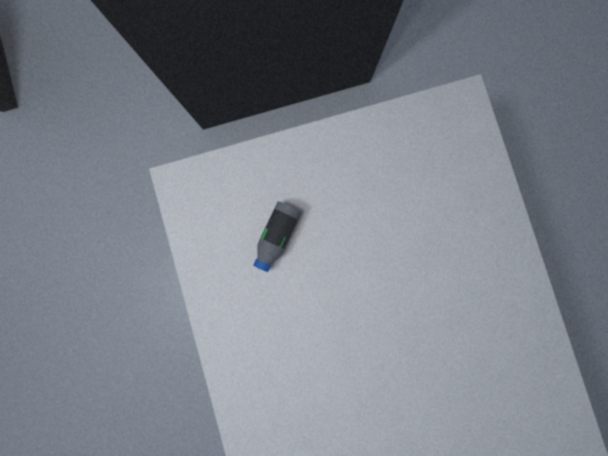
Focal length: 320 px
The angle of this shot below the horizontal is 87°.
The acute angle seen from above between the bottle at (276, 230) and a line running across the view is 65°.
